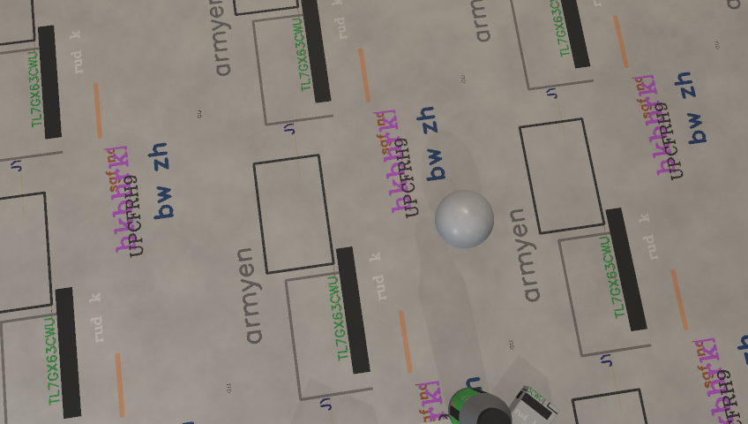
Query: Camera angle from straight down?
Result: ~11 degrees
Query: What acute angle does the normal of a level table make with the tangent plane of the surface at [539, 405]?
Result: ~90 degrees
